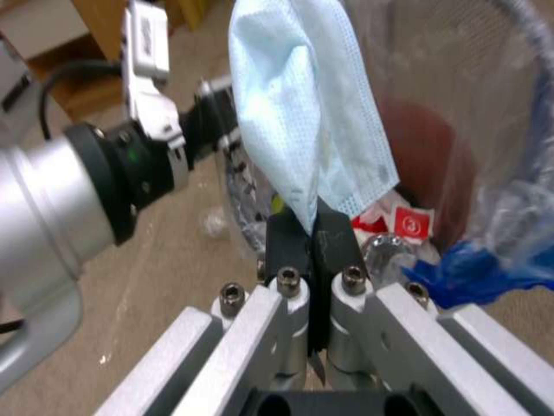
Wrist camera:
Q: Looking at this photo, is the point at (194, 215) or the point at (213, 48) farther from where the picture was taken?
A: the point at (213, 48)
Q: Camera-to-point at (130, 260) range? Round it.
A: 34 inches
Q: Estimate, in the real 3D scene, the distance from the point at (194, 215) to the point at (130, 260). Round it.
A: 9 inches
